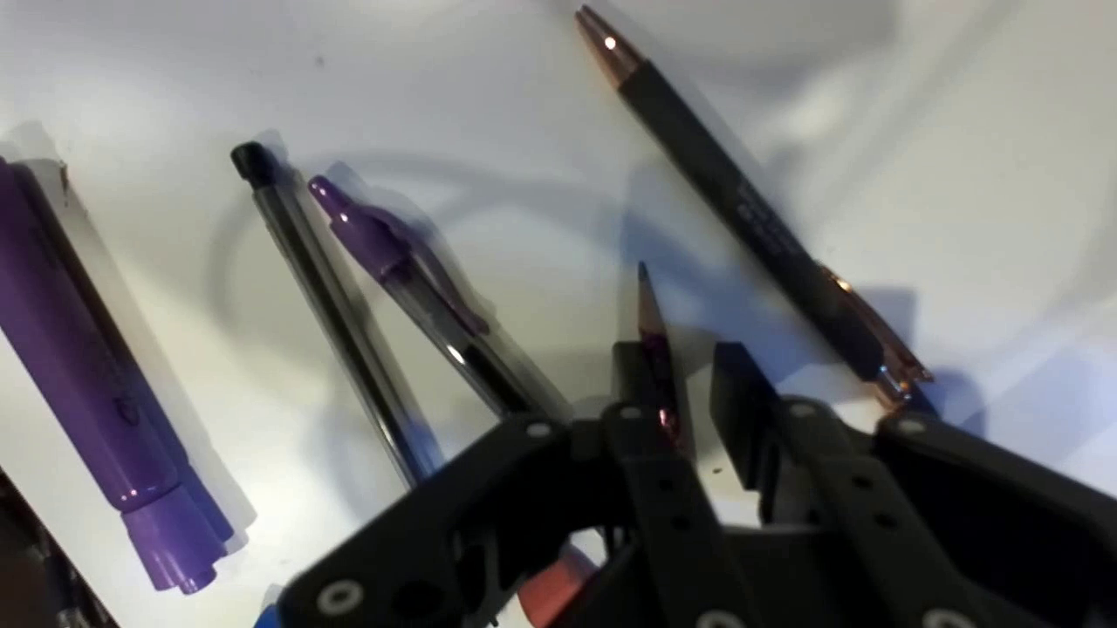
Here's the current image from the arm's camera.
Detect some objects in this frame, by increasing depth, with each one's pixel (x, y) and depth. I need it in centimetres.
purple highlighter: [45, 317], 15.6 cm
purple pen: [383, 244], 15.9 cm
black pen: [290, 228], 16.0 cm
black pen: [876, 355], 16.7 cm

